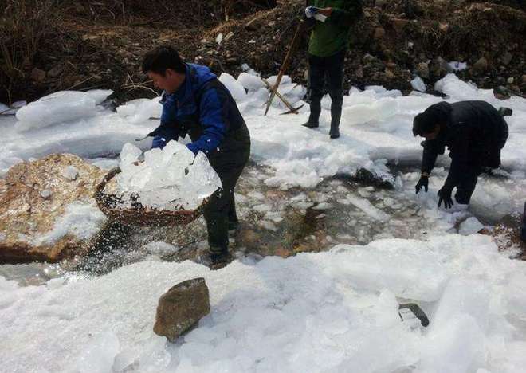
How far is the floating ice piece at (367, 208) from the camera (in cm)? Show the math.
Edges: (348, 194), (385, 221)
True size ≈ 40.8 cm
Apparent size = √((385 − 348)² + (221 − 194)²) = 46 px
Focal length ≈ 420 px
Distance = focal length × true size ÷ apparent size = 420 × 40.8 ÷ 46 = 372.5 cm
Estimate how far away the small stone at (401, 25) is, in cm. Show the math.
Edges: (392, 24), (408, 24)
True size ≈ 23.9 cm
Apparent size = 408 − 392 = 16 px
Distance = focal length × true size ÷ apparent size = 420 × 23.9 ÷ 16 = 627.4 cm
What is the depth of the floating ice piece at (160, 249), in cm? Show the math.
Edges: (143, 246), (178, 250)
True size ≈ 27.1 cm
Apparent size = √((178 − 143)² + (250 − 246)²) = 35 px
Distance = focal length × true size ÷ apparent size = 420 × 27.1 ÷ 35 = 325.2 cm
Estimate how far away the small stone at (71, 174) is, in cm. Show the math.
Edges: (62, 173), (78, 173)
True size ≈ 14.4 cm
Apparent size = 78 − 62 = 16 px
Distance = focal length × true size ÷ apparent size = 420 × 14.4 ÷ 16 = 378.0 cm
